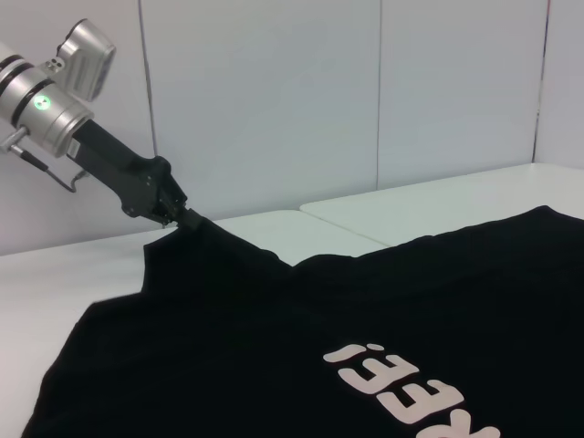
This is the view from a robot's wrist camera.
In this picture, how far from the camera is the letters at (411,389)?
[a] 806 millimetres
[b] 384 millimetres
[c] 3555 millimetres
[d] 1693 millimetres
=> [b] 384 millimetres
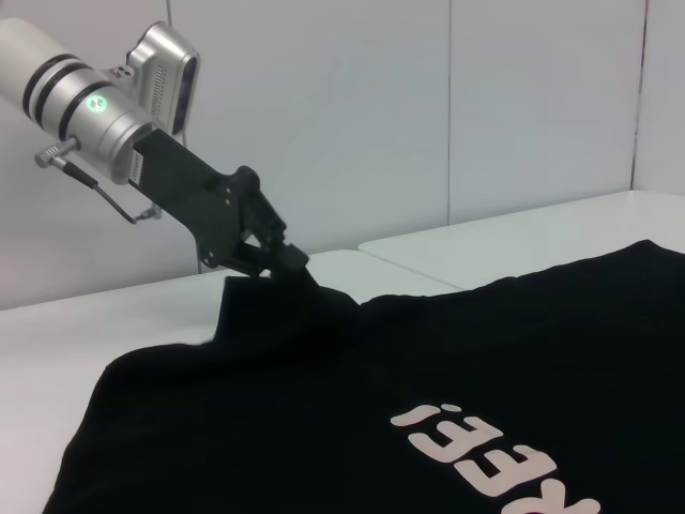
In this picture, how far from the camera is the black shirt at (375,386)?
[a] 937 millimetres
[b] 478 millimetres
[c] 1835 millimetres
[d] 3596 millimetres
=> [b] 478 millimetres
